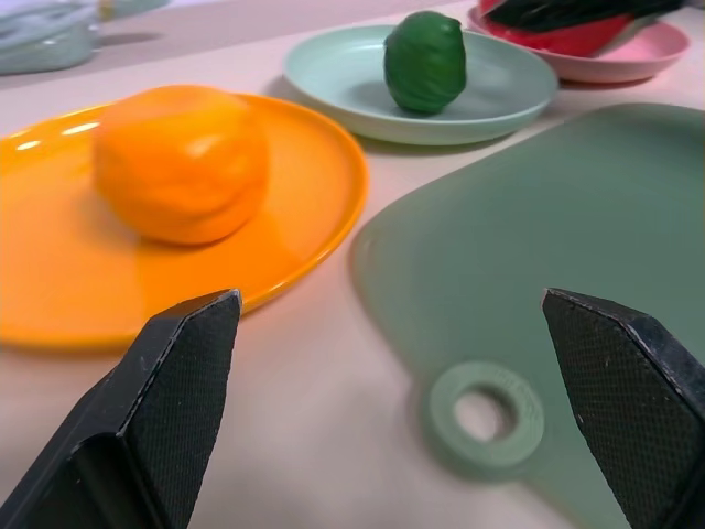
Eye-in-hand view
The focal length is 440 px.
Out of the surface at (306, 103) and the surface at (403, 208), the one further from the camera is the surface at (306, 103).
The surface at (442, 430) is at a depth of 136 millimeters.
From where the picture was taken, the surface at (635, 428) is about 70 millimeters away.
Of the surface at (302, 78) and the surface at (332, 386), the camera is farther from the surface at (302, 78).
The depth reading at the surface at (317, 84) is 327 millimeters.
